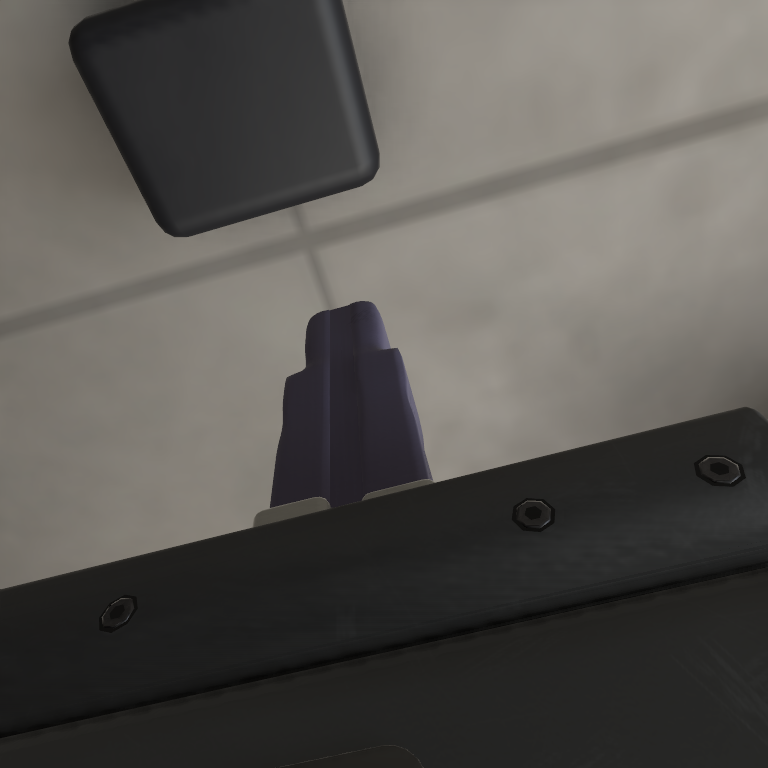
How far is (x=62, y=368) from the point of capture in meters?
0.365

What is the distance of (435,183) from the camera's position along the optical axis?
317mm

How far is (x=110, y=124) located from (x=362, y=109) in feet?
0.343

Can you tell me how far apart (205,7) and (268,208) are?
0.251 feet

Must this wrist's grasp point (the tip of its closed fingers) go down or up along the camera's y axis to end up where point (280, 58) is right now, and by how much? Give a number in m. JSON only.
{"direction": "up", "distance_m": 0.115}

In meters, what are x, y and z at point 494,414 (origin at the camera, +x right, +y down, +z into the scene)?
(0.089, 0.025, 0.423)

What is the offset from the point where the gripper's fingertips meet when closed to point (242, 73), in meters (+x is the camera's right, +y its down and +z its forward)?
(-0.046, -0.110, 0.057)

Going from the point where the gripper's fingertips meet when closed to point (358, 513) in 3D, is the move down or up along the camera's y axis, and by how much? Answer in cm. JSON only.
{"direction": "down", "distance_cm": 3.0}

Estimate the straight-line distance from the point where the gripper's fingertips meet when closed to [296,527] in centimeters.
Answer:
9.1

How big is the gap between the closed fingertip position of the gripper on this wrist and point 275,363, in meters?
0.236

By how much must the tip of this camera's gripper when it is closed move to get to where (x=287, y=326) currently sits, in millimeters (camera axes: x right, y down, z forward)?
(-57, -26, 210)

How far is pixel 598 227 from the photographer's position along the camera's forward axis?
1.122ft

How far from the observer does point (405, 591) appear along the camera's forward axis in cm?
5.6

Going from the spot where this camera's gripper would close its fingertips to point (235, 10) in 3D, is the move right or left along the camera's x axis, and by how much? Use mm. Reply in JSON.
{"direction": "left", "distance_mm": 46}

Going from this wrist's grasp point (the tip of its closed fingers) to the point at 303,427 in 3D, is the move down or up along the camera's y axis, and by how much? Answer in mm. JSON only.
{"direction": "down", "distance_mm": 23}

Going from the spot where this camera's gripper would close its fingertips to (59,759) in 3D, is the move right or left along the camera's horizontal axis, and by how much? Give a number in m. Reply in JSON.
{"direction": "left", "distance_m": 0.021}

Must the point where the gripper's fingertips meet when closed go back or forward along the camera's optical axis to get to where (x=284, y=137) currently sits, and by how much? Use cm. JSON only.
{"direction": "forward", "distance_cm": 7.1}

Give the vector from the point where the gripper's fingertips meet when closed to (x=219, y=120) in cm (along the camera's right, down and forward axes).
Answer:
(-5.8, -9.5, 6.6)

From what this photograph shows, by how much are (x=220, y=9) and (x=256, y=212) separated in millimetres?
77

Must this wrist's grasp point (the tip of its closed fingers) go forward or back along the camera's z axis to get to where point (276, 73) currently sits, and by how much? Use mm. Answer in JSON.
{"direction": "forward", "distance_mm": 58}
